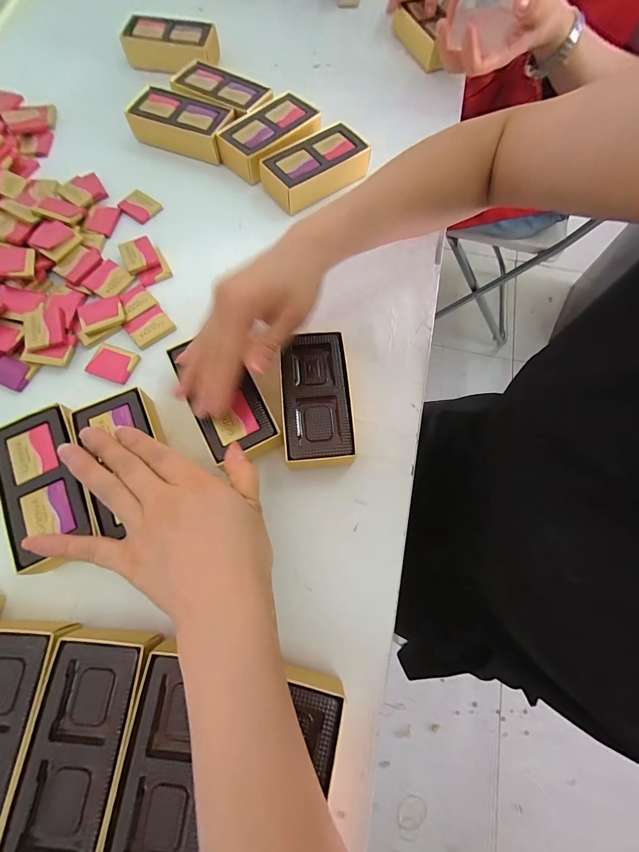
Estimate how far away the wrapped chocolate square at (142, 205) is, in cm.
37.5
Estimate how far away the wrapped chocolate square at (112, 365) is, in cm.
31.1
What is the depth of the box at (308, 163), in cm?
38.4
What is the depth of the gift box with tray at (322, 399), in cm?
28.9
